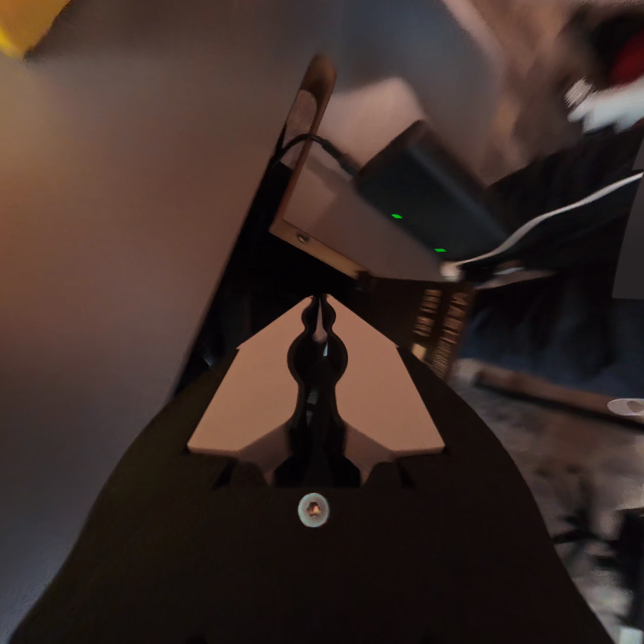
Out of pixel (562,554) and the grey-brown table near (122,209), closest to the camera is the grey-brown table near (122,209).
Out of pixel (110,446) and pixel (587,288), closest to the camera is pixel (110,446).
Out of pixel (446,545) and pixel (52,195), closest to the camera is pixel (446,545).
Out of pixel (76,518) and pixel (378,303), closest to the camera is pixel (76,518).
Measured point to point, pixel (52,195) and the grey-brown table near (122,209) are 3 centimetres apart.
A string stretched from pixel (562,554) to pixel (446,545) would measure 266 centimetres.
